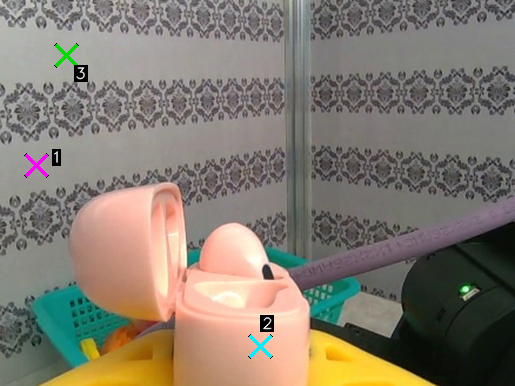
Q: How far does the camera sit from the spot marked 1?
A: 56.8 cm
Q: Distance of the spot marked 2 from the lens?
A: 6.2 cm
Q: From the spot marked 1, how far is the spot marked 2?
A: 58.1 cm
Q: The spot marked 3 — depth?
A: 57.9 cm
